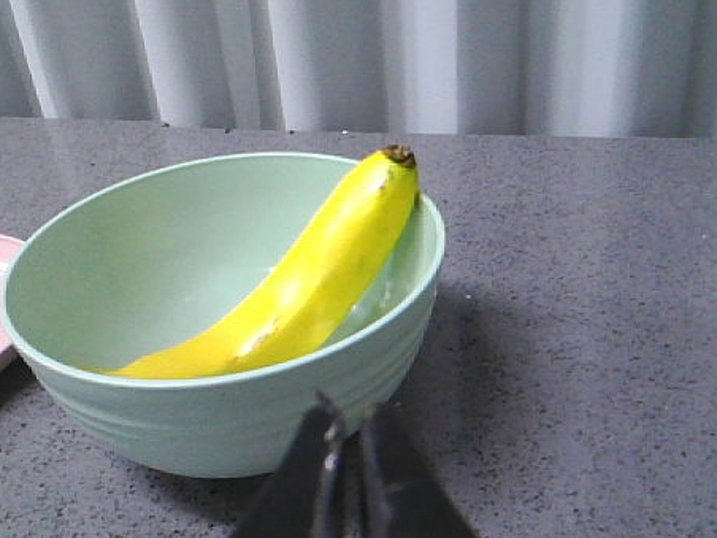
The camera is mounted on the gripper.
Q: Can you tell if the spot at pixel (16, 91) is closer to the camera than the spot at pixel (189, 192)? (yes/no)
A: no
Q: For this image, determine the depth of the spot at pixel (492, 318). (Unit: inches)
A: 17.4 in
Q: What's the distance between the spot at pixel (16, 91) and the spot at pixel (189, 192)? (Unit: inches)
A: 18.4 in
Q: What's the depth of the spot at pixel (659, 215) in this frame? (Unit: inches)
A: 20.7 in
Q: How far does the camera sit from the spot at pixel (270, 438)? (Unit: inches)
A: 11.6 in
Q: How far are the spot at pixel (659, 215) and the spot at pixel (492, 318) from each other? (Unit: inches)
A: 6.5 in
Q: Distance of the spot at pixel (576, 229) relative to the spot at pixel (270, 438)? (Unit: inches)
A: 11.8 in
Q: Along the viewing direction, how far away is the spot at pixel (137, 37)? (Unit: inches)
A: 28.4 in
